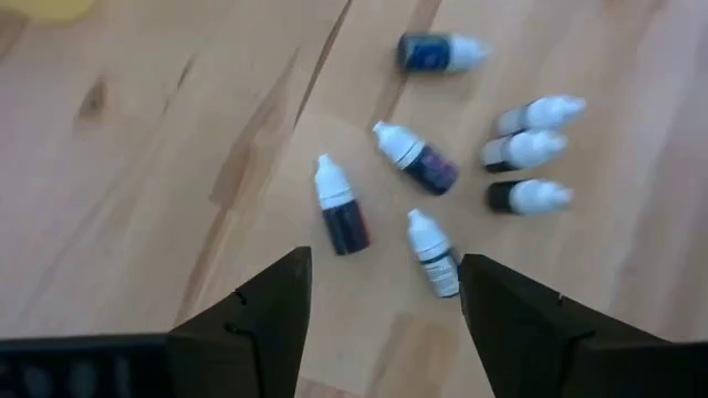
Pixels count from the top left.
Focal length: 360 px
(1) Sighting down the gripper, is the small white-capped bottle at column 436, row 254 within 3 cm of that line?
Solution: No.
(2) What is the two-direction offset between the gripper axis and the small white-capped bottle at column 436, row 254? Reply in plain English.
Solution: The sideways and vertical offset from the gripper's axis to the small white-capped bottle at column 436, row 254 is 2.9 cm to the right and 3.0 cm down.
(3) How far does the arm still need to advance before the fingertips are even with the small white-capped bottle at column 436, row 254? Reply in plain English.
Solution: The remaining forward travel before the fingers are even with the small white-capped bottle at column 436, row 254 is 6.3 cm.
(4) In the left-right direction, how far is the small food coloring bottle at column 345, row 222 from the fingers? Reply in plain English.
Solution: To line the gripper up with the small food coloring bottle at column 345, row 222, it needs to move 1.6 cm to the left.
